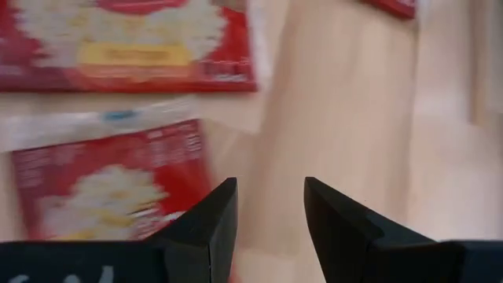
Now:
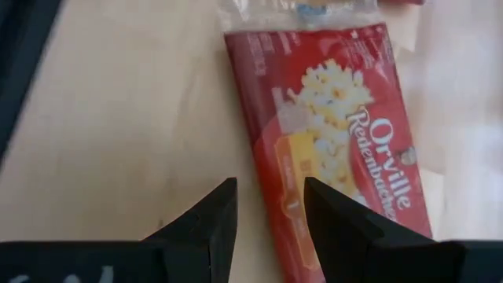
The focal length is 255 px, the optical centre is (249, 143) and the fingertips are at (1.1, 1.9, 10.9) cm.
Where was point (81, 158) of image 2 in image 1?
out of view
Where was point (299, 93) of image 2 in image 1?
[71, 198]
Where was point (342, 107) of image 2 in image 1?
[122, 206]
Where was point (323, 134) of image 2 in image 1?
[96, 233]
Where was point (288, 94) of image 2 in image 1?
[58, 201]
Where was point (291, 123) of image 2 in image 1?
[58, 226]
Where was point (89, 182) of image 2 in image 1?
out of view
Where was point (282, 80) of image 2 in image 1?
[53, 189]
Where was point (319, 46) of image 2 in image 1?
[104, 152]
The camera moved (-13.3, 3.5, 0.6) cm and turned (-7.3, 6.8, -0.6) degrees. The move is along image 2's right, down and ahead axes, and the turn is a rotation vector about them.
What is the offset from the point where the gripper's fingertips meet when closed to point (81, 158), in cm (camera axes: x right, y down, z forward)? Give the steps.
Match in image 1: out of view, so can't triangulate
Depth ≈ 9.4 cm
Right of the camera = (x - centre x) × depth / focal length = (81 - 249) × 9.4 / 255 = -6.2 cm
Down from the camera = (y - centre y) × depth / focal length = (158 - 143) × 9.4 / 255 = 0.6 cm
Offset = (right, down, depth) - fingertips = (-6.2, 0.6, 9.4) - (1.1, 1.9, 10.9) = (-7.3, -1.3, -1.5) cm
Between the fingers? no
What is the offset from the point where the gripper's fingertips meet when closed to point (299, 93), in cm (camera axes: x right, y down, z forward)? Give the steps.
Match in image 1: (71, 198)
Lens distortion: small
Without the rotation = (71, 198) rotated by (7.3, -6.8, 0.6) degrees = (26, 166)
Disparity in x = 26 - 299 = -273 px
Pixels from centre = 26 - 249 = -223 px
Depth = (focal length × move right - pixels from centre × move ahead) / disparity = (255 × (-13.3) - (-223) × 0.6) / (-273) = (-3391.5 - (-133.8)) / (-273) = -3257.7 / (-273) = 11.9 cm
Right of the camera = (x - centre x) × depth / focal length = (299 - 249) × 11.9 / 255 = 2.3 cm
Down from the camera = (y - centre y) × depth / focal length = (93 - 143) × 11.9 / 255 = -2.3 cm
Offset = (right, down, depth) - fingertips = (2.3, -2.3, 11.9) - (1.1, 1.9, 10.9) = (1.2, -4.2, 1.0) cm
Between the fingers? no
